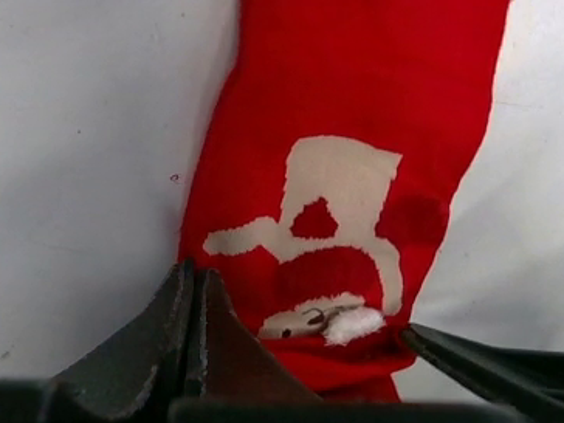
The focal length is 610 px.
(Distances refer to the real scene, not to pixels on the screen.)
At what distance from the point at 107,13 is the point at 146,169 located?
0.116ft

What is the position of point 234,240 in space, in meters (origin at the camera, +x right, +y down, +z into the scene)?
(-0.012, 0.007, 0.150)

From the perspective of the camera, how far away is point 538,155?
0.714 ft

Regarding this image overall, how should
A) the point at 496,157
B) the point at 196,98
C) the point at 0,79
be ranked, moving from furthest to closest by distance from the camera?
1. the point at 496,157
2. the point at 196,98
3. the point at 0,79

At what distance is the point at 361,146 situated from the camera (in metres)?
0.16

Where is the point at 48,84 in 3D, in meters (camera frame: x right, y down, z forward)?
(-0.048, -0.026, 0.120)

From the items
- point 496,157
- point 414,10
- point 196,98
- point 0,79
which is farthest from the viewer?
point 496,157

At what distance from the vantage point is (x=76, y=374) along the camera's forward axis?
8.0 centimetres

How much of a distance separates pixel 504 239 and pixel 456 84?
7.1 cm

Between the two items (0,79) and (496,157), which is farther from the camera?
(496,157)

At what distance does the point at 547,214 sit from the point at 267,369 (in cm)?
17.8

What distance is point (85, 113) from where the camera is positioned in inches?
4.96

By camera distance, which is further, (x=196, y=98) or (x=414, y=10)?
(x=414, y=10)

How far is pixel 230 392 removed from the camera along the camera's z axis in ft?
0.25

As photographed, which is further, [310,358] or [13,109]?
[310,358]

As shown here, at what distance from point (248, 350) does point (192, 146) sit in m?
0.06

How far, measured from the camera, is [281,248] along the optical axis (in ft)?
0.52

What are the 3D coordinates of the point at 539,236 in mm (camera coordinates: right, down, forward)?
(94, 9, 233)

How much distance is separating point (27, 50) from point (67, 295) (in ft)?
0.18

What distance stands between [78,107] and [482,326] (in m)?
0.17

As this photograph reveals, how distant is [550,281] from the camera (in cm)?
24.6

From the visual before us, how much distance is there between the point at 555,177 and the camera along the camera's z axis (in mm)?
227

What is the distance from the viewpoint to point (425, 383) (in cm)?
22.2
